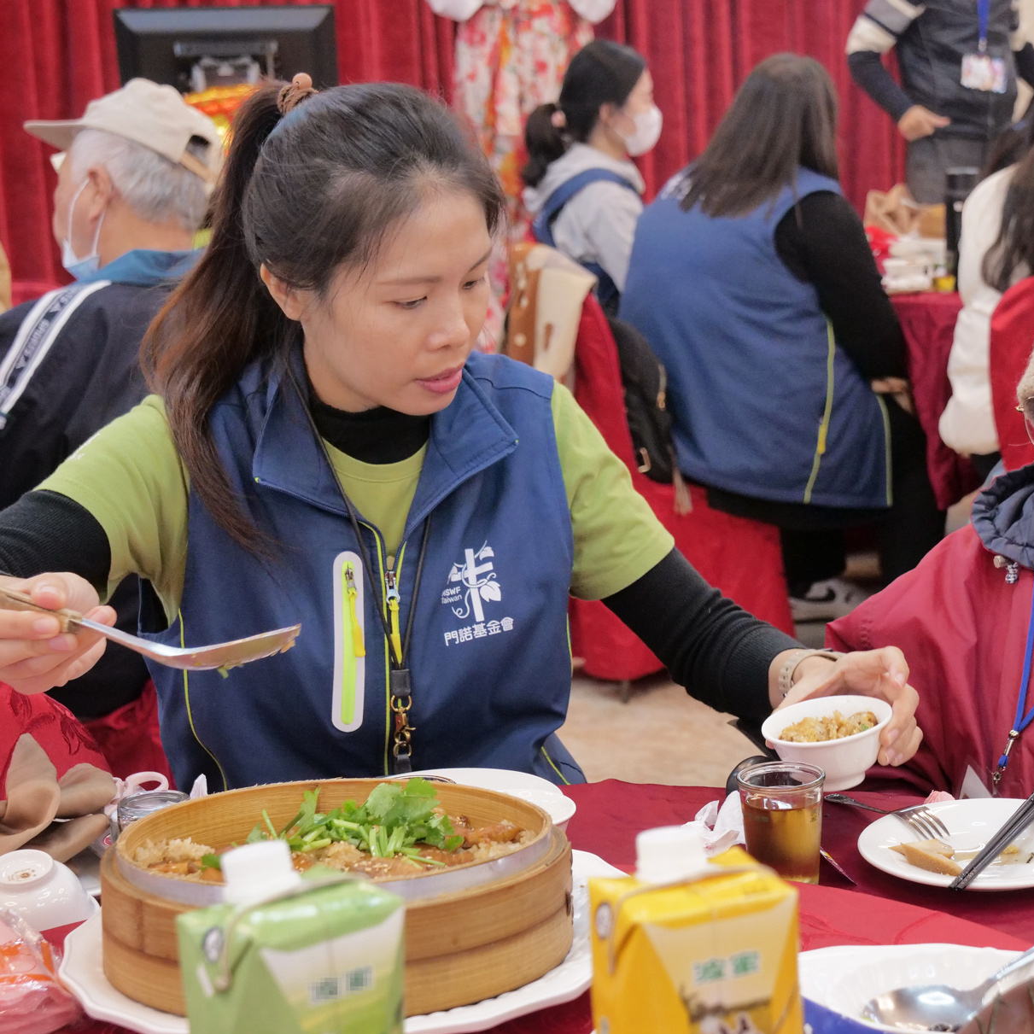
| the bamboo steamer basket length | 0.27 meters |
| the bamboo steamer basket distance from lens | 1.29 meters |
